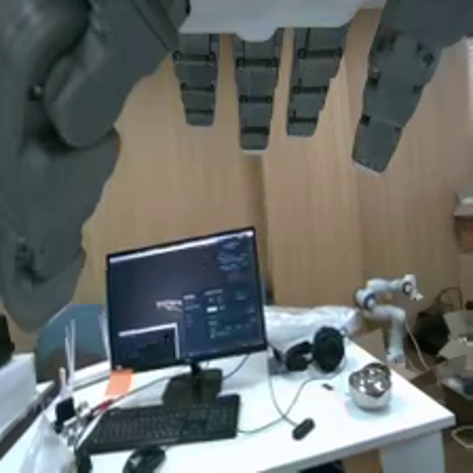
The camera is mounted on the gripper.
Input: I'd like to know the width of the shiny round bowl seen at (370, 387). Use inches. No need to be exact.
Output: 4
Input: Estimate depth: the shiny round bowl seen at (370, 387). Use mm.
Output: 781
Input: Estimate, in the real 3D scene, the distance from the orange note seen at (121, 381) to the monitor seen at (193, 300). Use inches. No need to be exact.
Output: 12
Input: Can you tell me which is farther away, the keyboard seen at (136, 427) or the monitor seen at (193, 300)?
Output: monitor
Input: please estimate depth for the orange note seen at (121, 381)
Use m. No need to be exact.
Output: 0.99
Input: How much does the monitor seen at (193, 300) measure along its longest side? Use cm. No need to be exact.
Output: 54
